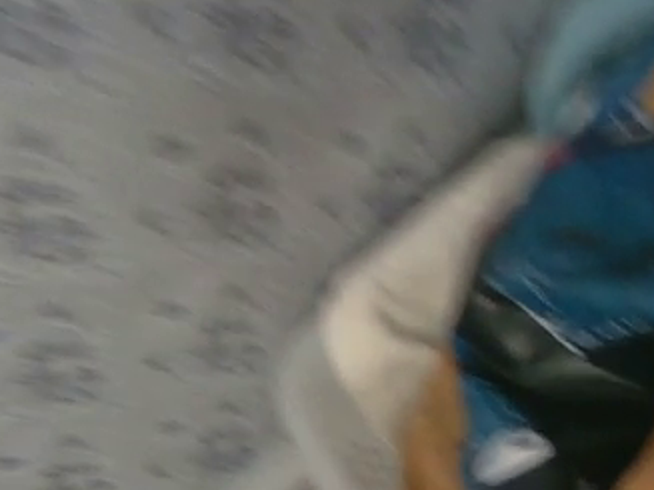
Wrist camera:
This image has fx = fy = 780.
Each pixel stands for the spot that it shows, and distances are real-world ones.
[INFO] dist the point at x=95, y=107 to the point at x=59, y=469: 20.5 cm.
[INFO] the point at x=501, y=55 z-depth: 37.3 cm.
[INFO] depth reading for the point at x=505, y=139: 39.6 cm.
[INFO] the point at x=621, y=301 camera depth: 23.2 cm.
